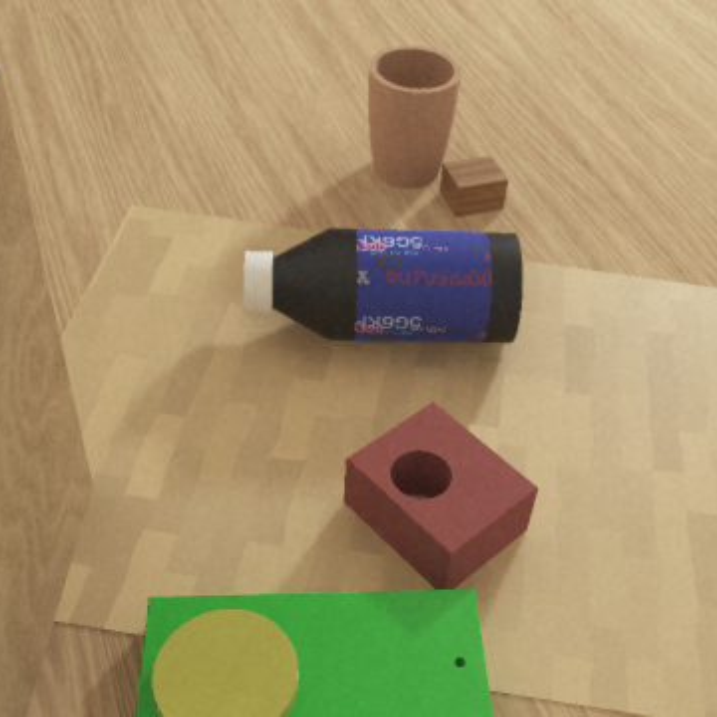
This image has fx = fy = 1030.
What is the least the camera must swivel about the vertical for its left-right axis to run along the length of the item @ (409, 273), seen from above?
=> 1°
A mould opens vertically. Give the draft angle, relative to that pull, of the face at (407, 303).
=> 23°
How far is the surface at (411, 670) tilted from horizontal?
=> 0°
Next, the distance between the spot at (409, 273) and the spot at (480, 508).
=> 4.9 inches
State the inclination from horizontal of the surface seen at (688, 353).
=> 0°
